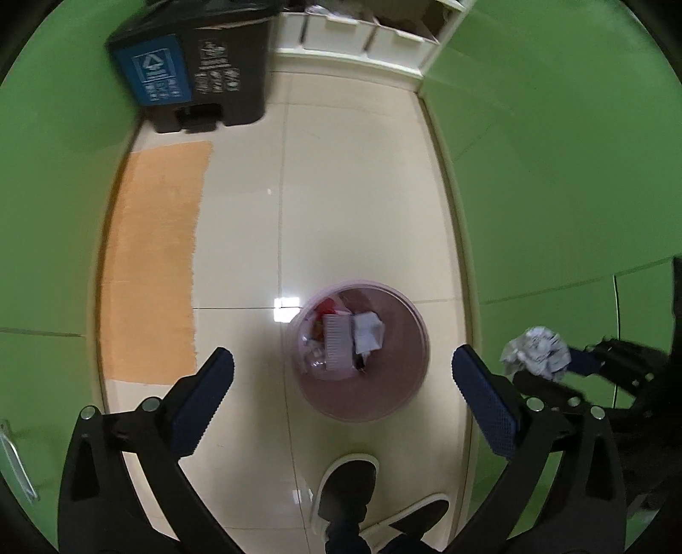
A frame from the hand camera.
(1) Depth estimate for pixel [431, 261], please. Measure in m.
Solution: 0.600 metres
(2) What's the 3D distance pixel [215, 479] to pixel [428, 449], in m?
Solution: 0.502 metres
(3) Between pixel [524, 117] and pixel [284, 73], which is nearer the lens?
Solution: pixel [524, 117]
(4) Pixel [428, 449]: less than 0.22 metres from camera? Reply YES or NO.
Solution: NO
